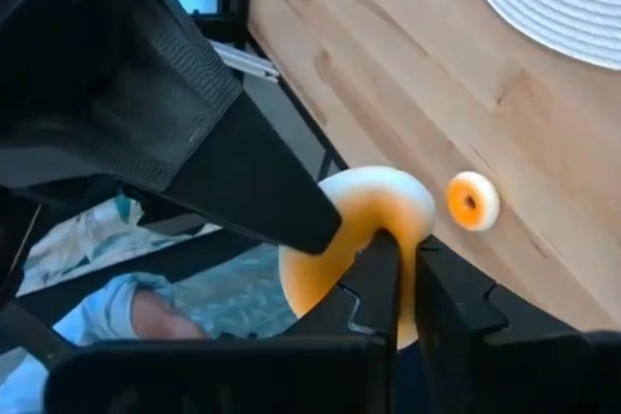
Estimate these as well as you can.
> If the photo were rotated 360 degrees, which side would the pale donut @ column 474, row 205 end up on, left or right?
right
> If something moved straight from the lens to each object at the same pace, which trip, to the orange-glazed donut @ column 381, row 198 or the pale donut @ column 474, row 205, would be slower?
the pale donut
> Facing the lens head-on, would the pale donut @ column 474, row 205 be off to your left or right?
left
